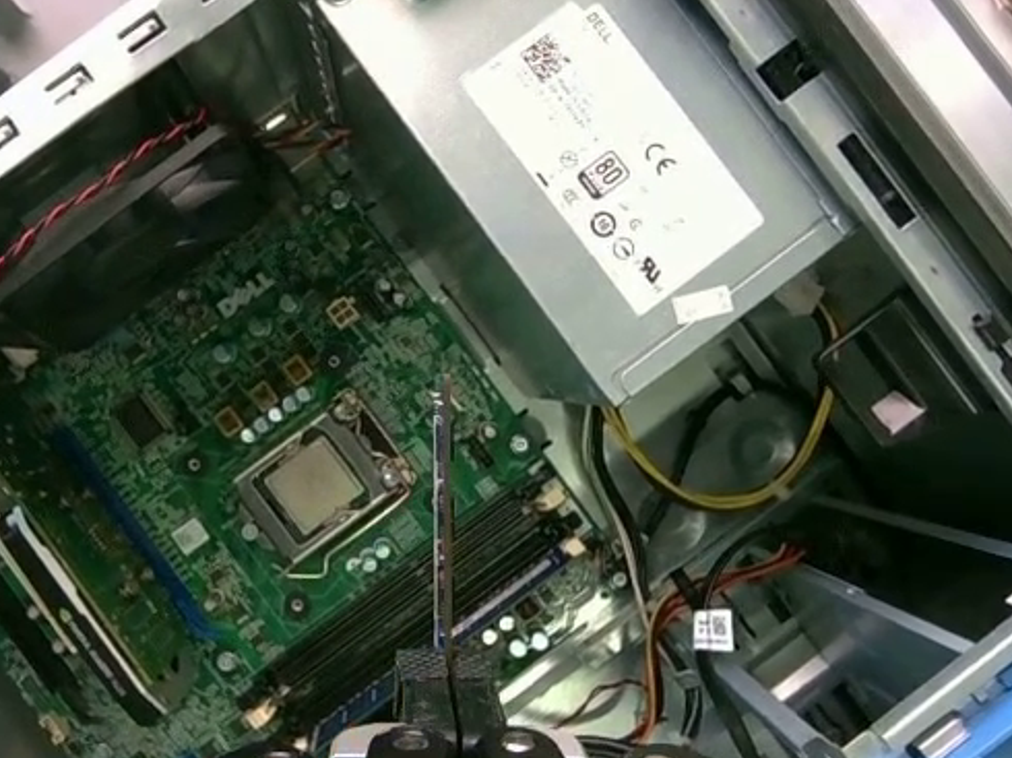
Is the 10 centimetres opening of the gripper wide enough for the processor socket?
A: Yes B: No
A: Yes
In camera terms, the target is the green motherboard @ <215, 469>: what left/right, up/down and forward/back move should the processor socket @ <339, 474> make to get there?
A: left by 5.4 centimetres, up by 0.1 centimetres, forward by 0.5 centimetres B: right by 5.4 centimetres, up by 0.1 centimetres, forward by 0.5 centimetres
A: left by 5.4 centimetres, up by 0.1 centimetres, forward by 0.5 centimetres
